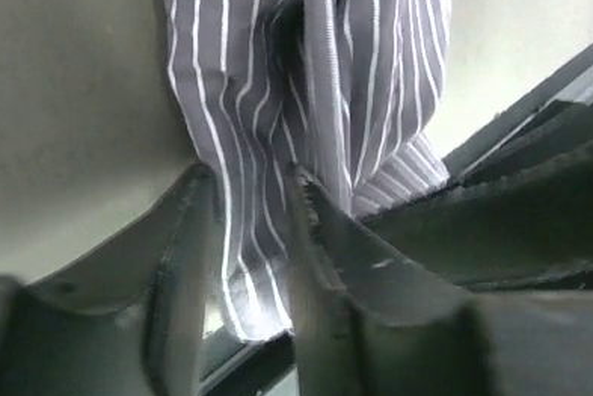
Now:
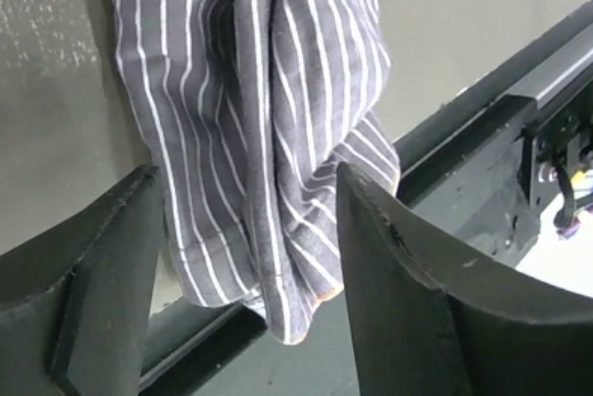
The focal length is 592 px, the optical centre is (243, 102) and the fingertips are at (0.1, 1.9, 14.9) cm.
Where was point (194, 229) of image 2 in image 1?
[239, 259]
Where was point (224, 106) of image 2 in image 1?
[279, 126]
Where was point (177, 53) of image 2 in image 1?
[236, 69]
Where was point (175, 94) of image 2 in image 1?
[232, 112]
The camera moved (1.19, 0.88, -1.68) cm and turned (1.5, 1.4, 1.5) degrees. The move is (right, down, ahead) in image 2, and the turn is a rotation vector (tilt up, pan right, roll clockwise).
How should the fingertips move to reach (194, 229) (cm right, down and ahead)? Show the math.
Match in image 1: (239, 259)
Lens distortion: small
Without the rotation = (239, 259) rotated by (-1.5, -1.4, -1.5) degrees = (229, 276)
Parallax in y = 276 - 229 = 47 px
Pixels from centre = 276 - 102 = 174 px
Depth = (focal length × move down - pixels from centre × move ahead) / parallax = (592 × 0.88 - 174 × (-1.68)) / 47 = (520.96 - (-292.32)) / 47 = 813.28 / 47 = 17.3 cm
Right of the camera = (x - centre x) × depth / focal length = (194 - 243) × 17.3 / 592 = -1.4 cm
Down from the camera = (y - centre y) × depth / focal length = (229 - 102) × 17.3 / 592 = 3.7 cm
Offset = (right, down, depth) - fingertips = (-1.4, 3.7, 17.3) - (0.1, 1.9, 14.9) = (-1.5, 1.8, 2.4) cm
Between the fingers? no
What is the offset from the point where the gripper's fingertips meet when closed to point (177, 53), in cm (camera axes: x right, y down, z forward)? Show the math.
Match in image 1: (236, 69)
Lens distortion: small
Without the rotation = (236, 69) rotated by (-1.5, -1.4, -1.5) degrees = (221, 85)
Parallax in x = 221 - 177 = 44 px
Pixels from centre = 221 - 243 = -22 px
Depth = (focal length × move right - pixels from centre × move ahead) / parallax = (592 × 1.19 - (-22) × (-1.68)) / 44 = (704.48 - 36.96) / 44 = 667.52 / 44 = 15.2 cm
Right of the camera = (x - centre x) × depth / focal length = (177 - 243) × 15.2 / 592 = -1.7 cm
Down from the camera = (y - centre y) × depth / focal length = (53 - 102) × 15.2 / 592 = -1.3 cm
Offset = (right, down, depth) - fingertips = (-1.7, -1.3, 15.2) - (0.1, 1.9, 14.9) = (-1.8, -3.2, 0.3) cm
Between the fingers? no
